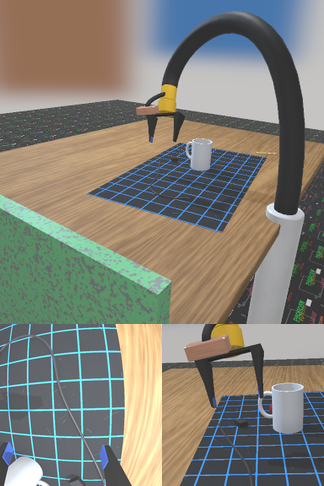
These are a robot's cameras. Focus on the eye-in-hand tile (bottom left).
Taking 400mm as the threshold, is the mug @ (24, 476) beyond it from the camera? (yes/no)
No.
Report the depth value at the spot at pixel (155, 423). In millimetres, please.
The spot at pixel (155, 423) sits about 193mm away.
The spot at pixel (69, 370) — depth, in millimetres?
195mm.
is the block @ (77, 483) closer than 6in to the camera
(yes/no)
No.
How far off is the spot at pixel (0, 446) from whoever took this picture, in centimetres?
Somewhere near 22cm.
